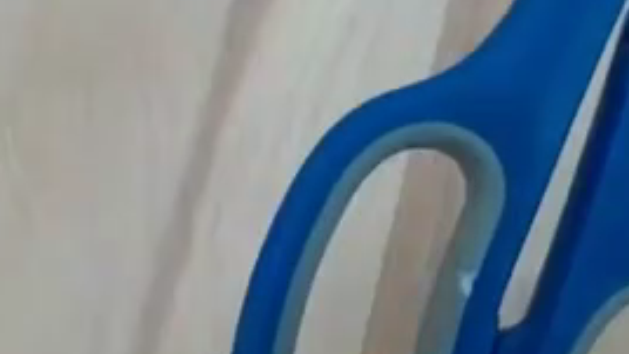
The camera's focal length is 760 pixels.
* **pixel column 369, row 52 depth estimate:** 183 mm
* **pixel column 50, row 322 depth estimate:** 159 mm
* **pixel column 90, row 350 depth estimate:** 158 mm
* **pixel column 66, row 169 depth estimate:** 168 mm
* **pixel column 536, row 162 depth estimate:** 103 mm
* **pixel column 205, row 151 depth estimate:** 173 mm
